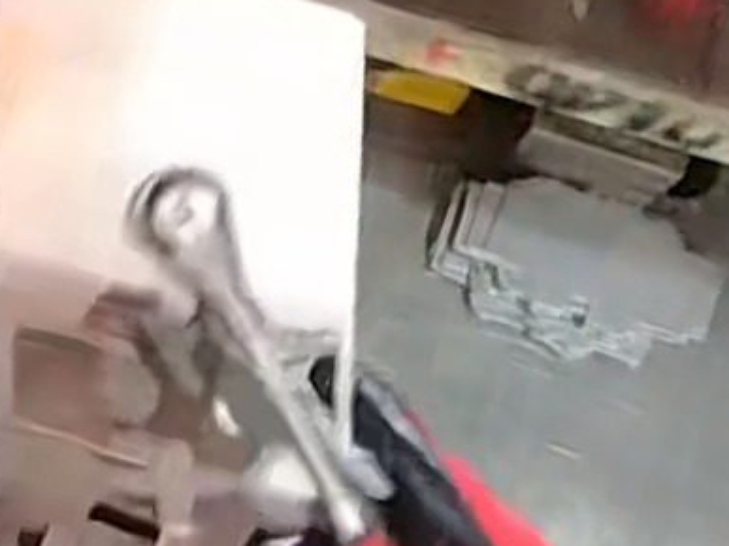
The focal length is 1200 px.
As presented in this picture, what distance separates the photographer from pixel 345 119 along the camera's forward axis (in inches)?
15.38

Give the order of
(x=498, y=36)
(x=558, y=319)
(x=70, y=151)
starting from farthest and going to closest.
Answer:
1. (x=558, y=319)
2. (x=498, y=36)
3. (x=70, y=151)

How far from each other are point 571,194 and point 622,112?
0.079 metres

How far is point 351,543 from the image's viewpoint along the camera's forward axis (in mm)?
374

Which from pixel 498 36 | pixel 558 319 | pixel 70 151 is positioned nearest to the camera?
pixel 70 151

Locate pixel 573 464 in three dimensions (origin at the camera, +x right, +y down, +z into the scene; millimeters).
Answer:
(110, 103, 659)

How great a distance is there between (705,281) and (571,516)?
14.1 centimetres

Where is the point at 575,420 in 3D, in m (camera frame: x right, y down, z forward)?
(0.112, 0.080, 0.663)

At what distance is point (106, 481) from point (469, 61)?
27.3cm

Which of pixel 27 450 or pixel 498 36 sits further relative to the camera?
pixel 498 36

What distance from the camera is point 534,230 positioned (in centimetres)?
64.8

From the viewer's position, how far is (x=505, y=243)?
0.646m

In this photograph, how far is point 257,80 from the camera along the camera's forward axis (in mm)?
388

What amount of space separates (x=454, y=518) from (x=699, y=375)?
29.9 centimetres

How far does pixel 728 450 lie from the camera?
0.652 m

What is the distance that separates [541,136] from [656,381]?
0.489 ft

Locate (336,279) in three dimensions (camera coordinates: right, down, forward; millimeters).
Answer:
(-10, 2, 397)

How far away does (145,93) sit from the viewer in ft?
1.261

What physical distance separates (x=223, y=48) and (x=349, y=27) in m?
0.041

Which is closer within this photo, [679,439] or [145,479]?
[145,479]

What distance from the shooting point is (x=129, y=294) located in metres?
0.387

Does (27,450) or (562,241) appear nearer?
(27,450)

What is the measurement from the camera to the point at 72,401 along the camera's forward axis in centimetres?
61.9
